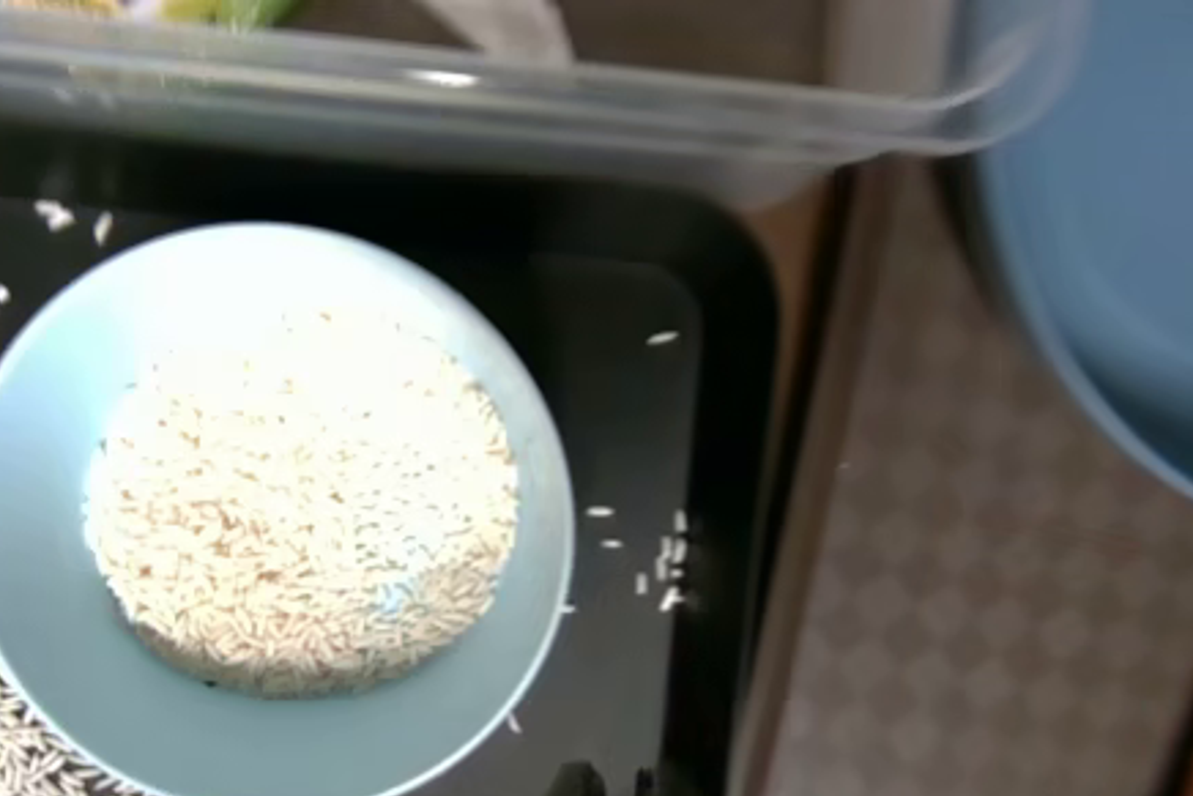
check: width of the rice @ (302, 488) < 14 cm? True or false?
true

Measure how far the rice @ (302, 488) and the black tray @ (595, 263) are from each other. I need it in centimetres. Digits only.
9.0

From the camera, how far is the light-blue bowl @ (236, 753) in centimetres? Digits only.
19.8

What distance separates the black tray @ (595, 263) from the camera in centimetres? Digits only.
22.4

